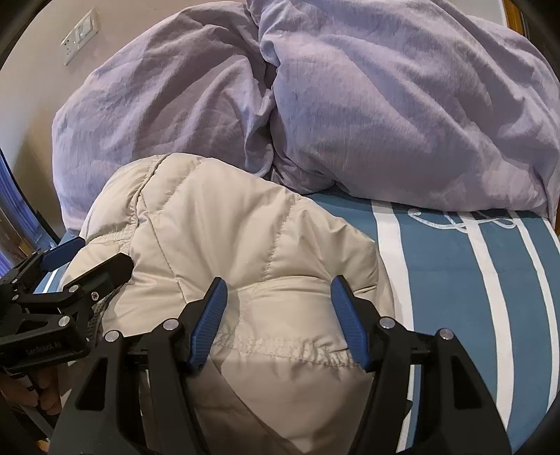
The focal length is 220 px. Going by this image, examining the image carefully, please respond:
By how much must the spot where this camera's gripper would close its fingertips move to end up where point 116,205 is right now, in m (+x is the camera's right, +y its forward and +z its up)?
(-0.129, 0.004, 0.054)

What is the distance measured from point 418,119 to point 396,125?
2.5 cm

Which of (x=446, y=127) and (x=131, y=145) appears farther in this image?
(x=131, y=145)

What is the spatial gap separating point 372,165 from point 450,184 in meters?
0.106

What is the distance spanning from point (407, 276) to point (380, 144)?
0.136m

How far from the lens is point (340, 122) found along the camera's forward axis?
19.5 cm

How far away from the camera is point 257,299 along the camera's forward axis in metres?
0.110

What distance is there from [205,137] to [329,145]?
0.509 feet

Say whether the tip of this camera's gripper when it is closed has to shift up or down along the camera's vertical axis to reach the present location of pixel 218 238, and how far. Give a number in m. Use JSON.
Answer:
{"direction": "up", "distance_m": 0.030}

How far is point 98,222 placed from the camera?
131 mm

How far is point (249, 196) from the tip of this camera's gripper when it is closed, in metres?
0.059

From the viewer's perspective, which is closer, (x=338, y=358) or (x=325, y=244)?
(x=338, y=358)

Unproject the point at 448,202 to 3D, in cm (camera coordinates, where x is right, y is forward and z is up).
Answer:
(21.4, 21.1, 3.2)

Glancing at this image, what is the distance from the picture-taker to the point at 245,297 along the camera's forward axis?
113 mm

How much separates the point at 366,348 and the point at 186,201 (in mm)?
127

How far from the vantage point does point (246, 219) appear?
129 mm

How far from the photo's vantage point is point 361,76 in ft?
0.545

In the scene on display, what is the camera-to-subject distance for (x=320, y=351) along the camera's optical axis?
0.284ft

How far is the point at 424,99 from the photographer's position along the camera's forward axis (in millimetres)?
146

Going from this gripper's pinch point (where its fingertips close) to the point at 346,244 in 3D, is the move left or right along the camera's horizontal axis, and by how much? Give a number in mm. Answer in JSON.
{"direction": "right", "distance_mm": 36}

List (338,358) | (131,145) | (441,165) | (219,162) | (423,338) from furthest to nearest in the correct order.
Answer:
1. (131,145)
2. (441,165)
3. (219,162)
4. (338,358)
5. (423,338)

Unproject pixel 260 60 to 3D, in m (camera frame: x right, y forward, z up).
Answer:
(-0.025, 0.229, 0.228)

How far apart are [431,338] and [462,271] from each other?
0.173 m

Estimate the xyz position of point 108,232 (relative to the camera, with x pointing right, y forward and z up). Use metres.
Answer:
(-0.134, 0.130, -0.004)

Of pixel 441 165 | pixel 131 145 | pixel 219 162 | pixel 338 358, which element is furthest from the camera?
pixel 131 145

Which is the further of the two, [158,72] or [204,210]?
[158,72]

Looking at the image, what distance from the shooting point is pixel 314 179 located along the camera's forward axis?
27.6 centimetres
